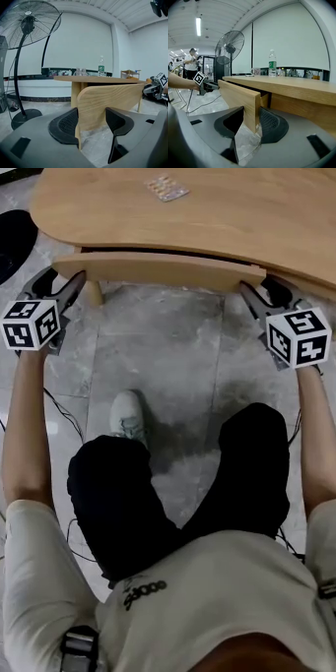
In terms of depth, which comes first from the camera: the spot at pixel (x=125, y=60) or the spot at pixel (x=60, y=105)? the spot at pixel (x=60, y=105)
In terms of depth, which comes first from the camera: the spot at pixel (x=116, y=63) or the spot at pixel (x=53, y=58)? the spot at pixel (x=53, y=58)
What's the range from the camera to the spot at pixel (x=67, y=89)? Measure in centimetres. A rough figure will do. ~86 cm
How far does the spot at pixel (x=62, y=45) lie from the point of view of this shot? Measure in centimetres. A rough figure will do. ~87 cm
Estimate the camera's range to the spot at pixel (x=53, y=83). Measure in centimetres. A rough figure will do. ~81 cm
